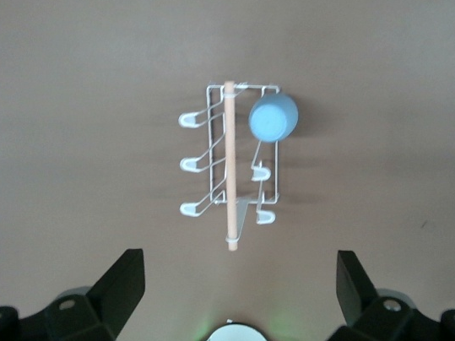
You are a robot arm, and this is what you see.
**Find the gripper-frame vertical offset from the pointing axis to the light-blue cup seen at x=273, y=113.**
up 8.2 cm

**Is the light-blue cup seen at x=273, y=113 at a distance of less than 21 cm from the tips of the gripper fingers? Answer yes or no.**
no

